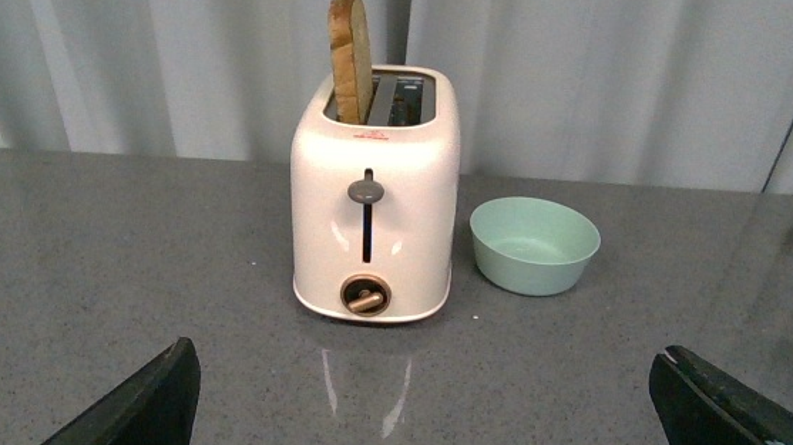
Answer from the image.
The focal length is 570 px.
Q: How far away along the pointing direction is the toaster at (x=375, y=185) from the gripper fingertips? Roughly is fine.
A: approx. 27 cm
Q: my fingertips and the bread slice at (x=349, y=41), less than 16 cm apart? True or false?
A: false
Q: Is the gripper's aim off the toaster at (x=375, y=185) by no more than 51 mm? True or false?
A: false
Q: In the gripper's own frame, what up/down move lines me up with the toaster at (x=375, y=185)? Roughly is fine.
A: 9 cm down
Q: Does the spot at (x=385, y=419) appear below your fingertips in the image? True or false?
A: true
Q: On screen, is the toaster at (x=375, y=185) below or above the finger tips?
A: above
